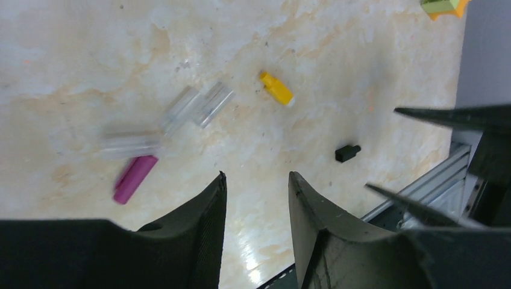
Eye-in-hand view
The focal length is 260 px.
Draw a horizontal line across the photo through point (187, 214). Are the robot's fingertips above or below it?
Above.
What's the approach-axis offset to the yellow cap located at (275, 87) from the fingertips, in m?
Roughly 0.104 m.
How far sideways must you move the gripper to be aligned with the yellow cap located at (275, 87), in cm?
Right by 1.4 cm.
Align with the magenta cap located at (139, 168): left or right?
Left.
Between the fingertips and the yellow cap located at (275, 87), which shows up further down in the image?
The fingertips.
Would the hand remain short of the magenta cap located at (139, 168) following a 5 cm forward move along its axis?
No.
